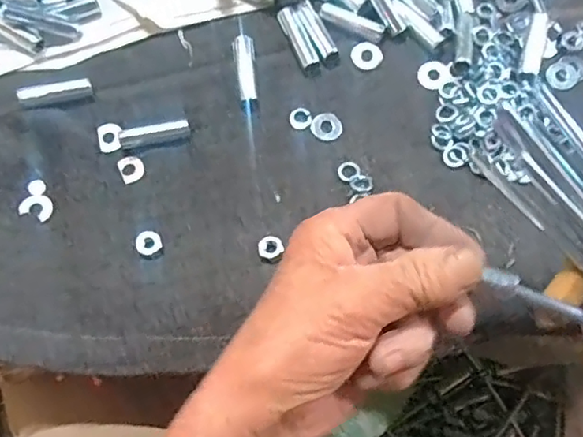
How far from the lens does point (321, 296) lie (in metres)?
0.225

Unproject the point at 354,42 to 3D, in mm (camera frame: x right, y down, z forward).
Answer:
(41, -113, 374)

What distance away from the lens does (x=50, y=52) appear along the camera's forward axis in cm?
37.2

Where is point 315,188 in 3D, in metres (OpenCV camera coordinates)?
(0.015, -0.018, 0.346)

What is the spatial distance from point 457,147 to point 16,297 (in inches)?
10.42

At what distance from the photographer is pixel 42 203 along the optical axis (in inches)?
13.54

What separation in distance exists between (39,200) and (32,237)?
0.079ft

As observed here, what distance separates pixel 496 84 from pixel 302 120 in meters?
0.121

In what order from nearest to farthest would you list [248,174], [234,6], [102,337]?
[102,337], [248,174], [234,6]

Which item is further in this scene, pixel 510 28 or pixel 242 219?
pixel 510 28

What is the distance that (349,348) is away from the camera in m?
0.222

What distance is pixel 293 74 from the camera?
1.202 ft

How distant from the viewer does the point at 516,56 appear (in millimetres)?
368

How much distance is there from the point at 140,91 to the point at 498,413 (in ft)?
1.534

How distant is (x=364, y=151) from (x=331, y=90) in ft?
0.151

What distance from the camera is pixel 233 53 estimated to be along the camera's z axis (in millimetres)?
367

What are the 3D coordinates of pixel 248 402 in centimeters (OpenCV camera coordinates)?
(-1.7, 7.0, 22.2)

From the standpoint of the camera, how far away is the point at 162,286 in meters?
0.322

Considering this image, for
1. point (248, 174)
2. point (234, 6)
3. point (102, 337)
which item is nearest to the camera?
point (102, 337)

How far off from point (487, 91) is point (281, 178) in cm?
13.7

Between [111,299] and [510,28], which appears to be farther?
[510,28]

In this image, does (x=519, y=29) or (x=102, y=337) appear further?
(x=519, y=29)

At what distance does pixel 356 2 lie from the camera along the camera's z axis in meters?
0.372
